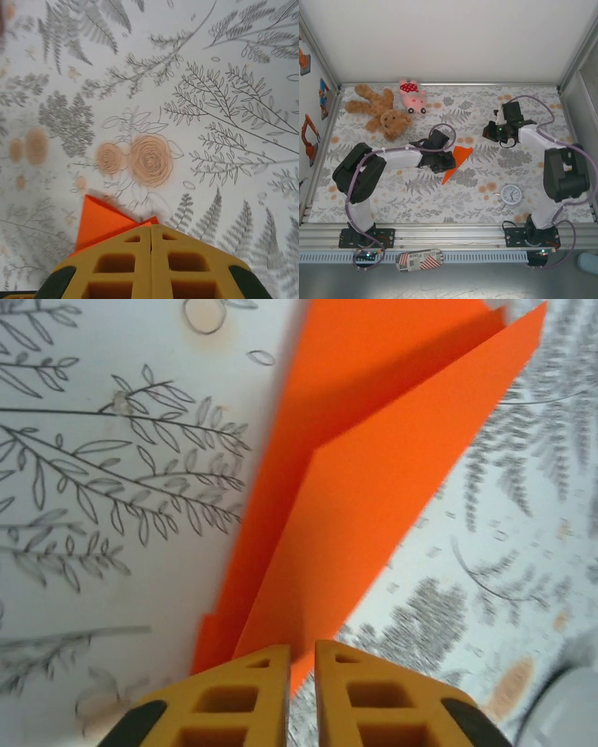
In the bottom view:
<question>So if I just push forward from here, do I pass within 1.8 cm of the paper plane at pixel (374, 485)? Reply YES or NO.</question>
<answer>NO</answer>
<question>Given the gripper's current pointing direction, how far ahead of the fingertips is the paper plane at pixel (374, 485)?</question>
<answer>18 mm</answer>
